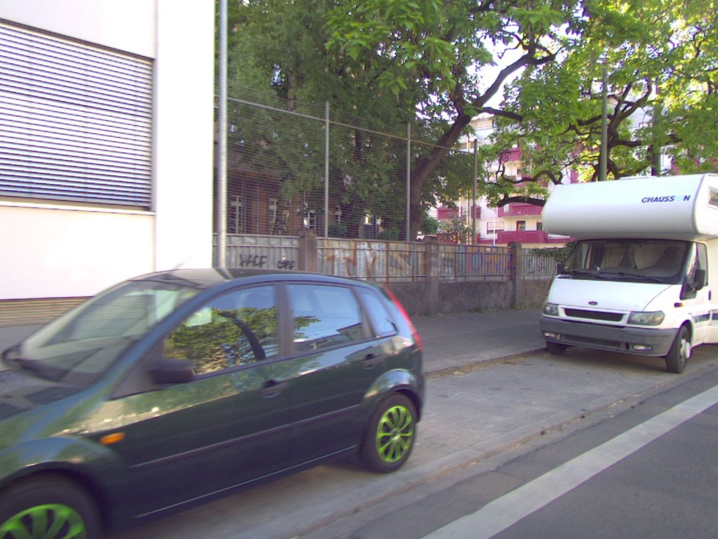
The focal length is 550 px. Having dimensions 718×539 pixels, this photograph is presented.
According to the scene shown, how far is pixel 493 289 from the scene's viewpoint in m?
15.4

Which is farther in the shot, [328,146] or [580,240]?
[328,146]

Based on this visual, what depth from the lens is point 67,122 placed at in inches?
290

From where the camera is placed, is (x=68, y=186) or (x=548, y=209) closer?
(x=68, y=186)

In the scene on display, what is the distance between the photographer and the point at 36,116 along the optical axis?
23.2ft

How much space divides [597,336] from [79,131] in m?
8.05

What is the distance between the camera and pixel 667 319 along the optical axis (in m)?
8.08

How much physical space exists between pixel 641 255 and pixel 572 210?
5.73 ft

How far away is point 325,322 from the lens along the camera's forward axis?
438 centimetres

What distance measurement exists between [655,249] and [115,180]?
8936 mm

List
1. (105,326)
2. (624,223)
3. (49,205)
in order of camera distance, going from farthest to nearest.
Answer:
1. (624,223)
2. (49,205)
3. (105,326)

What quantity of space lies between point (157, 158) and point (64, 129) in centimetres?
136

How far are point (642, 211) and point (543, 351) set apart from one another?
2.56 metres

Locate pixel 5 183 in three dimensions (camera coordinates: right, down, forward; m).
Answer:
(-4.69, -1.10, 6.88)

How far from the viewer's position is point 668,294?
8222 millimetres

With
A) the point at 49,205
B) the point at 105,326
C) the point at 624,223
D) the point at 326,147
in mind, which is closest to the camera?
the point at 105,326

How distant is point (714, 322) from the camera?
30.5 feet

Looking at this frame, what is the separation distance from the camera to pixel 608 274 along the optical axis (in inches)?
351

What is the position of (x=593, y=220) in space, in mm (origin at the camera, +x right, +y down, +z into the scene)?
(3662, -753, 9132)

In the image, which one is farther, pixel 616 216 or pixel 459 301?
pixel 459 301

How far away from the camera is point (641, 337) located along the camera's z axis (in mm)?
8115

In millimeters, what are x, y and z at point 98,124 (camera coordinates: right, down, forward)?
(-3784, -2024, 7631)

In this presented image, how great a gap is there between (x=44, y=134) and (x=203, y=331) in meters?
4.83
